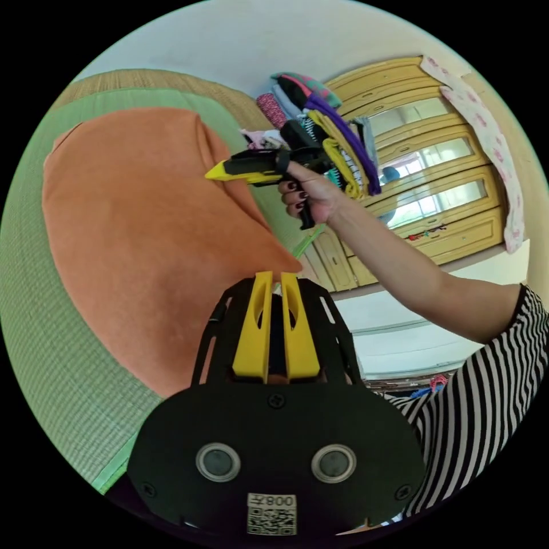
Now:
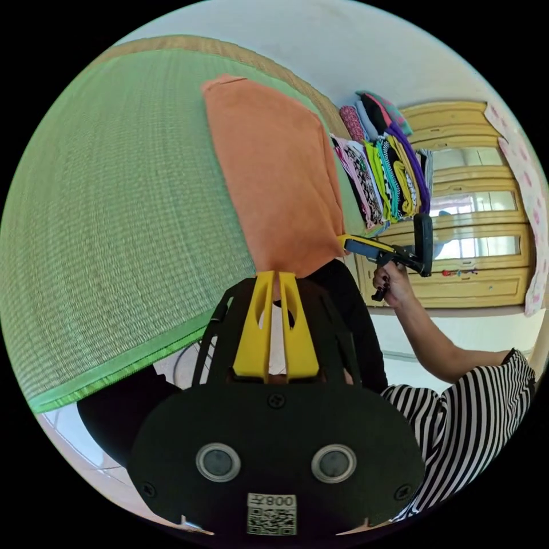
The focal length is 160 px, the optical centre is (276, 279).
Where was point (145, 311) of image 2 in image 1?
out of view
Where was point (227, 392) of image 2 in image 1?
on the gripper
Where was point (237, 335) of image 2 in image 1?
on the gripper
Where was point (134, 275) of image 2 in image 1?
out of view
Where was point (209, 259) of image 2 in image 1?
[103, 394]
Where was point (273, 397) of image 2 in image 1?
on the gripper
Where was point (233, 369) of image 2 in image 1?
on the gripper
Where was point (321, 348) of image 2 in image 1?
on the gripper
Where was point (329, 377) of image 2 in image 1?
on the gripper
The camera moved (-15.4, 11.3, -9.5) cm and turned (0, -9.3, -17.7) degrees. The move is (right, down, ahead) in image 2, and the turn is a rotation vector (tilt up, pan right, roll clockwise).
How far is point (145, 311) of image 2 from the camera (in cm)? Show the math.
Same point in image 1: out of view, so can't triangulate
Depth by eye: about 16.8 cm
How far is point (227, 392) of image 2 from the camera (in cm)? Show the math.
Same point in image 1: it moves with the camera, so can't triangulate
Depth by eye: about 4.9 cm
